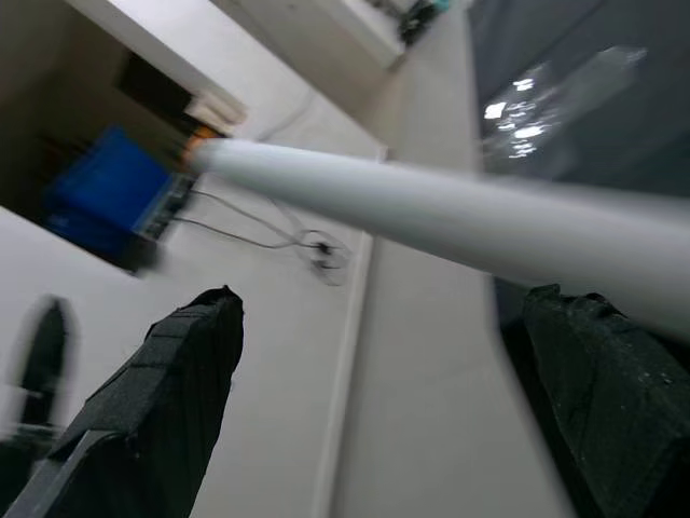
Pixel (604, 435) lies at roughly 0.076 m from the camera.
Measured in 3D, the distance from pixel (165, 330) to pixel (588, 395) is 0.080 m.
The direct distance between pixel (180, 365) and pixel (604, 435) works out to 0.075 m.
The distance between the lens and pixel (132, 476) is 0.083 m.
The range from the camera to pixel (588, 395) is 0.081 m.
